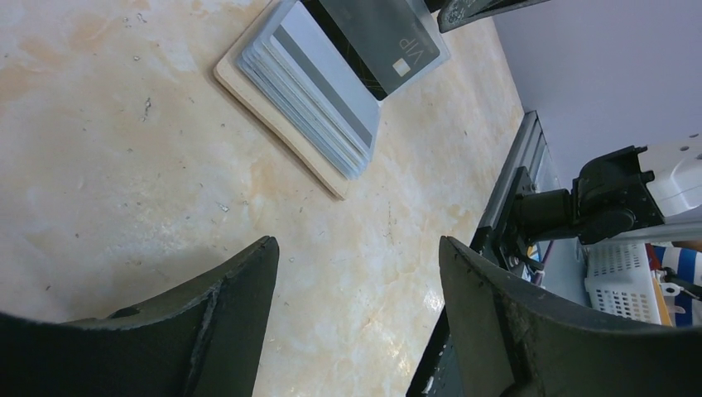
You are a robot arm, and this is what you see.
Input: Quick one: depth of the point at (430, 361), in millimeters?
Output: It's about 276 mm away.
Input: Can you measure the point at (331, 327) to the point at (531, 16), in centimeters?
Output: Roughly 64.8 cm.
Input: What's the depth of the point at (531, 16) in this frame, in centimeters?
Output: Roughly 61.4 cm.
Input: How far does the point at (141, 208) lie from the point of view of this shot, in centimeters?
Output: The point at (141, 208) sits about 13.9 cm away.
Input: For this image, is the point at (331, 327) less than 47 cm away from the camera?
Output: Yes
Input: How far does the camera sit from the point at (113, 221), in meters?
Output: Somewhere near 0.132 m.
